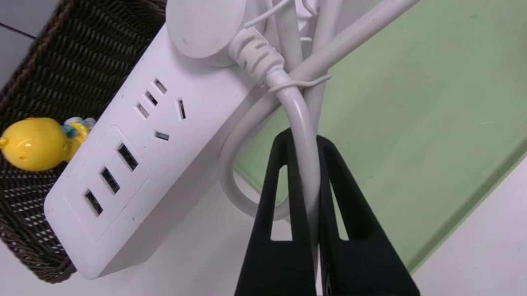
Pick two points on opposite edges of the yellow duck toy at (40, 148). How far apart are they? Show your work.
Physical size ≈ 5.6 cm
Edges: (40, 117), (40, 171)
Size in pixels = 171 - 117 = 54 px
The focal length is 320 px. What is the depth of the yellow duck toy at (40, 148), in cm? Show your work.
Distance from the camera = focal length × physical size / size in pixels = 320 × 5.6 / 54 = 33.2 cm
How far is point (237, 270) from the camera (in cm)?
36.0
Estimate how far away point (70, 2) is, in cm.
32.9
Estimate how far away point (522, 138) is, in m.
0.284
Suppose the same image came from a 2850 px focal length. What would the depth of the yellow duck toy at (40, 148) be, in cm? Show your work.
Distance from the camera = focal length × physical size / size in pixels = 2850 × 5.6 / 54 = 295.6 cm
